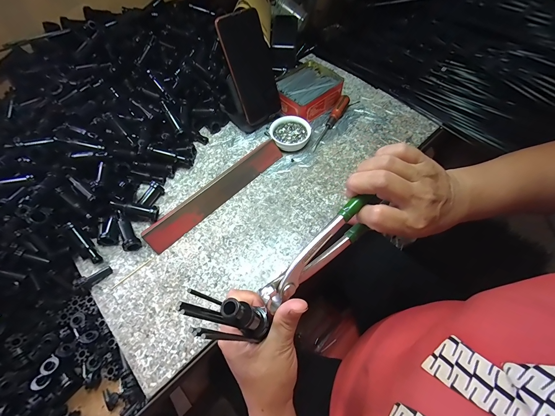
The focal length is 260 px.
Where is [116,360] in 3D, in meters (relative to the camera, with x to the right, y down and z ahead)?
(-0.201, 0.190, 0.322)

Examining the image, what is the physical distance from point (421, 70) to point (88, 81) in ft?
2.104

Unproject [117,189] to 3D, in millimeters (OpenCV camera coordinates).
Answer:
(-251, -30, 403)

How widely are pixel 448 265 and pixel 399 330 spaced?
17.0cm

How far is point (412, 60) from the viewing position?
55.1 centimetres

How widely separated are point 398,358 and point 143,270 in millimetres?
342

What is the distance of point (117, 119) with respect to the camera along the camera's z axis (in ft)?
1.439

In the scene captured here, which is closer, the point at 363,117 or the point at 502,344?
the point at 502,344

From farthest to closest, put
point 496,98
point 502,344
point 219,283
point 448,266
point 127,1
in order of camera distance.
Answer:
point 127,1
point 496,98
point 448,266
point 219,283
point 502,344

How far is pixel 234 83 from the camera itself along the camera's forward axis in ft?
1.465

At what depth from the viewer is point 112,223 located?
0.386 m

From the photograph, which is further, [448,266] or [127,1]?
[127,1]

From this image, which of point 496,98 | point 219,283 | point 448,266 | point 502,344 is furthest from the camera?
point 496,98

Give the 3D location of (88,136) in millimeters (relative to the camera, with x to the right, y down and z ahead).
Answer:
(-304, -116, 415)

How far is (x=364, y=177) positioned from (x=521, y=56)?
48.8 cm

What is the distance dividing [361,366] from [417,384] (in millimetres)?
111

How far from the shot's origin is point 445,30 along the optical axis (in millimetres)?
525

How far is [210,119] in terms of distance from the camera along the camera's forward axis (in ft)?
1.610

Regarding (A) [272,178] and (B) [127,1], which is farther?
(B) [127,1]

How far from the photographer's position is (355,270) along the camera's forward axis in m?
0.498

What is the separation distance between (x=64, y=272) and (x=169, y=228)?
15.7cm

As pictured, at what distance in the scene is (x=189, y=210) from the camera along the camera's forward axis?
1.300ft

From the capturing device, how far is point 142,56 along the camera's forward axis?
492mm
